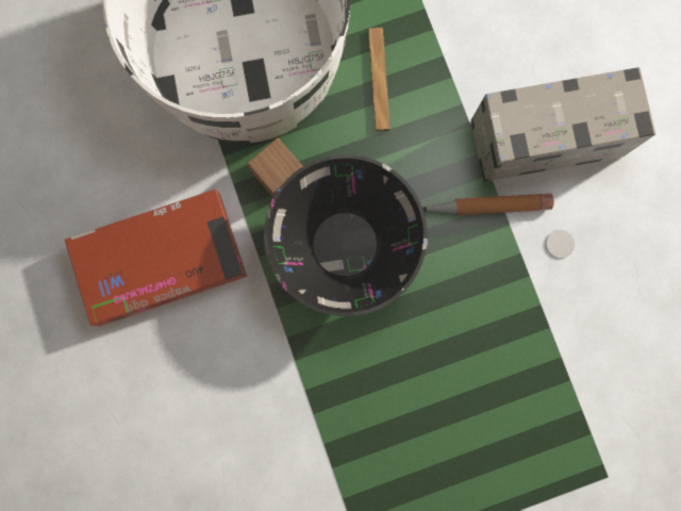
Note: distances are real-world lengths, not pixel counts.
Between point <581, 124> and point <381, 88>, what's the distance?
17.7 cm.

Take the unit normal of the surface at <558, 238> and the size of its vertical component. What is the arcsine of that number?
90 degrees.

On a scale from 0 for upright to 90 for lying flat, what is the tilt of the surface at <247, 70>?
90 degrees.

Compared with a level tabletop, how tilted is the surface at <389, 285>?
59 degrees.

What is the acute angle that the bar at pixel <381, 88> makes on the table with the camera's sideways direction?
86 degrees.

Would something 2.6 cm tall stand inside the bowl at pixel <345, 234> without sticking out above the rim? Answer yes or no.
Yes.

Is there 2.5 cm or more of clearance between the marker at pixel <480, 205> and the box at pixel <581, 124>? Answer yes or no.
No.

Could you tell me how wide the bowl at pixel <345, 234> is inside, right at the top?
12.5 cm.

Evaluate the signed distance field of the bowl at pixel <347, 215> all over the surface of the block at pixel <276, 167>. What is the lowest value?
1.8 cm.

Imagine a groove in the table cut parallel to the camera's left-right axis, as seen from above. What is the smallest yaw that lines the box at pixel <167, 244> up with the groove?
19 degrees.

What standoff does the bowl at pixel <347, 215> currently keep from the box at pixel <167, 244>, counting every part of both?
4.0 cm.

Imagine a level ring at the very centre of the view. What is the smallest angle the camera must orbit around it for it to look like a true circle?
7 degrees.

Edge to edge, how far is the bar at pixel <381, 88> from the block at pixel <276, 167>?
7.5 cm.

